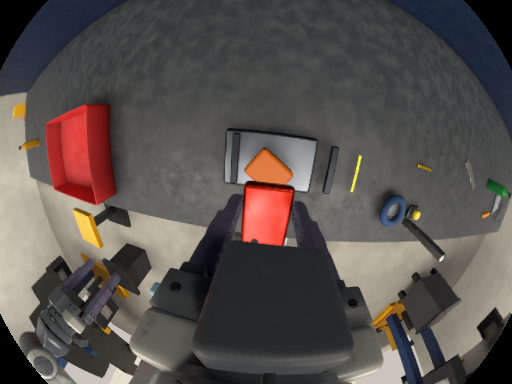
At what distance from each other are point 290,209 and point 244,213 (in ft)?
0.150

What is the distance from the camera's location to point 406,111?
1.066 feet

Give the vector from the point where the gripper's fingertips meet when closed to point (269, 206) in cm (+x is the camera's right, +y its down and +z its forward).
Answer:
(0.2, 0.1, -0.4)

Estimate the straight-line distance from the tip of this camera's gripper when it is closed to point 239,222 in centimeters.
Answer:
34.0

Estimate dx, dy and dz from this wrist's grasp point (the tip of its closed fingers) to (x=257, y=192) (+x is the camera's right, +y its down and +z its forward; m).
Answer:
(-0.010, -0.013, -0.008)

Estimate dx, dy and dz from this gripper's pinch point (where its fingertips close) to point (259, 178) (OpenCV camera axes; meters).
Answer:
(-0.004, -0.042, 0.195)

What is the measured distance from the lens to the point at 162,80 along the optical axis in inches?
14.04

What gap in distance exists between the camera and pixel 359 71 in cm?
31.0

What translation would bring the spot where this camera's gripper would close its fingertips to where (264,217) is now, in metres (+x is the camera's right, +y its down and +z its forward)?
(-0.003, 0.012, 0.001)

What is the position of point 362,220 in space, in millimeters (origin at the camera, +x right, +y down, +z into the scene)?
(336, 90, 461)

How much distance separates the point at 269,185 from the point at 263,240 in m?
0.062

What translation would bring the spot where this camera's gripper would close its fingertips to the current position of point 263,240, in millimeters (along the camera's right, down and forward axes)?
(-3, 39, 11)

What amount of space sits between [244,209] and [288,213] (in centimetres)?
4.4

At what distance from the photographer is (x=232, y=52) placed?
0.325 m

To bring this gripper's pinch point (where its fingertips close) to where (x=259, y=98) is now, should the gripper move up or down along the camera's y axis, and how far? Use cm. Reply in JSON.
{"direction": "up", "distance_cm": 23.7}

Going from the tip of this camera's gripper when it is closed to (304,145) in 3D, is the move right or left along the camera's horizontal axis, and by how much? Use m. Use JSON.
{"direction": "right", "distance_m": 0.100}

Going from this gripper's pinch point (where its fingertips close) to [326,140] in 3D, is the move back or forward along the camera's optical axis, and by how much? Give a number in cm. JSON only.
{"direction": "forward", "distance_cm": 22.2}

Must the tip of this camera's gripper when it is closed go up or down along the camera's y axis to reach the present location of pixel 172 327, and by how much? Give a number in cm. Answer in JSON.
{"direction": "down", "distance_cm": 2.7}

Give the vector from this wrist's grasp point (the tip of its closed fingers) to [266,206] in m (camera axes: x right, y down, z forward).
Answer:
(-0.001, 0.001, -0.004)

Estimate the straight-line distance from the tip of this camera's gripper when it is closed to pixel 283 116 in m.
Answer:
0.293
